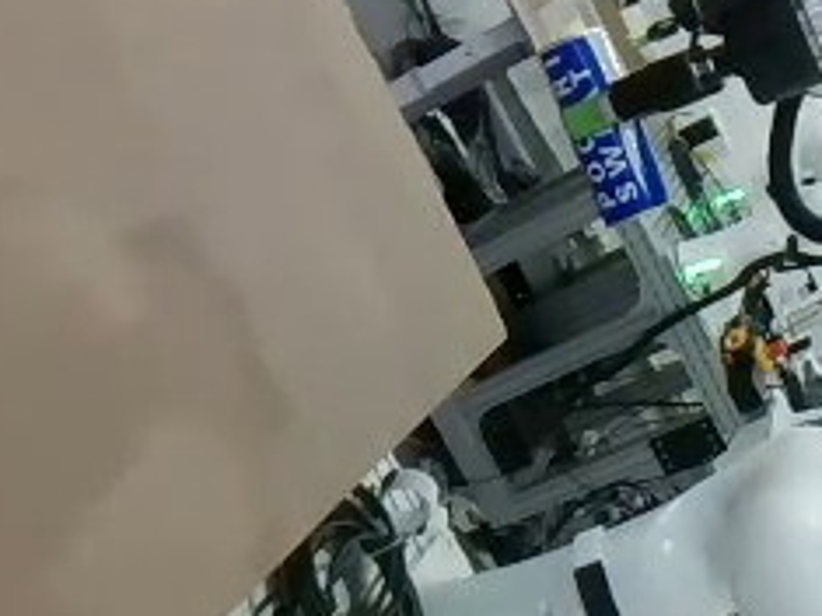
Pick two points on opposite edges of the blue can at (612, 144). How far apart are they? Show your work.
Real span ~ 12.9 cm
Edges: (570, 38), (639, 211)
Apparent span = sqrt((639 - 570)**2 + (211 - 38)**2) = 186 px
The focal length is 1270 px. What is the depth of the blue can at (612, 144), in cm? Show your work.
Distance from the camera = focal length * real span / apparent span = 1270 * 12.9 / 186 = 88.1 cm
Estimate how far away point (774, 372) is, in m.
2.860
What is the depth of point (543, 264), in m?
3.208
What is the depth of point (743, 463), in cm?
97.9
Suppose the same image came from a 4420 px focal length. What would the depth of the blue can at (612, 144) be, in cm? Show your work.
Distance from the camera = focal length * real span / apparent span = 4420 * 12.9 / 186 = 306.5 cm
